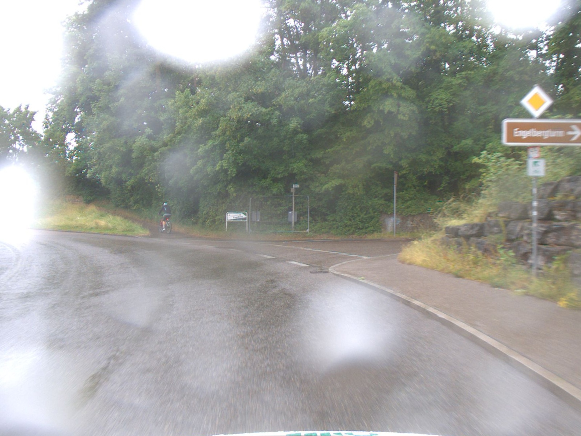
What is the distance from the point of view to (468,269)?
41.9ft

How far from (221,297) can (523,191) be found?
23.8 ft

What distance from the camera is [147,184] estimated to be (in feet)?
146

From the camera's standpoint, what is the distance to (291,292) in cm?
1116

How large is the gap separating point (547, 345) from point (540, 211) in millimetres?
5628

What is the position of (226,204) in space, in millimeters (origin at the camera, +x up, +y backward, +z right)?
(724, -32903, -3616)

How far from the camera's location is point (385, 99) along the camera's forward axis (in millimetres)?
27676

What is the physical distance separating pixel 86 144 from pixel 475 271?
37.2 meters

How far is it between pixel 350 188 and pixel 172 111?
14.5 m

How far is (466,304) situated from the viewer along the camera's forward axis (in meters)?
9.93

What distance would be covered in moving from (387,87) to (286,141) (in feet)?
18.4

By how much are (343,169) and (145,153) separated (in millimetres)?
16235

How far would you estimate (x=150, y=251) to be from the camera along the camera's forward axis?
21247mm

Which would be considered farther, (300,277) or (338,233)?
(338,233)

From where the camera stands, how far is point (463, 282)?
1214 cm

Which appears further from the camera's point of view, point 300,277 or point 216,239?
point 216,239

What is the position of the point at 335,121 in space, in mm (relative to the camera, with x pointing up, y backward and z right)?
(5176, -32842, 2544)

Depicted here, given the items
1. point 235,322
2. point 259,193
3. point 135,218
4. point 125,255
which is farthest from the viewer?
point 135,218

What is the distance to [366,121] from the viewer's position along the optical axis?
27.6 meters

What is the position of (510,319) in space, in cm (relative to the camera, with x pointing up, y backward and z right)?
(-131, -786, 297)

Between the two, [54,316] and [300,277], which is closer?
[54,316]

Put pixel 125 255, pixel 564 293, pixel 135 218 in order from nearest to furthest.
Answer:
pixel 564 293 → pixel 125 255 → pixel 135 218

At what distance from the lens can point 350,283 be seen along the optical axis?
494 inches
